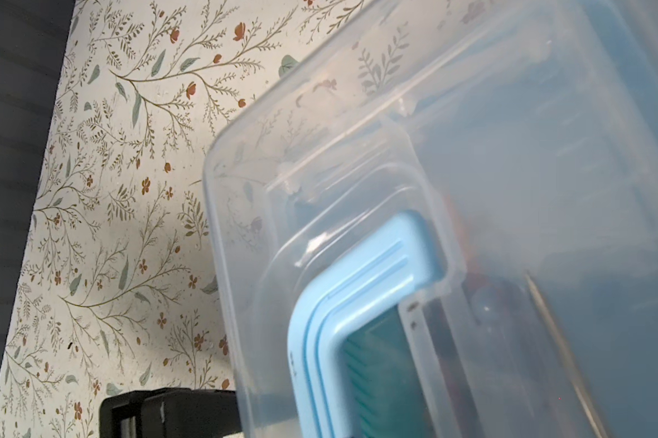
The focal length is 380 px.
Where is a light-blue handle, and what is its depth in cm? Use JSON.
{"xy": [391, 264], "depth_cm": 9.9}
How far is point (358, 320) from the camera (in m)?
0.104
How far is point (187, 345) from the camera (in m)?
0.329
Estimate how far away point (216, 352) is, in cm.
30.9
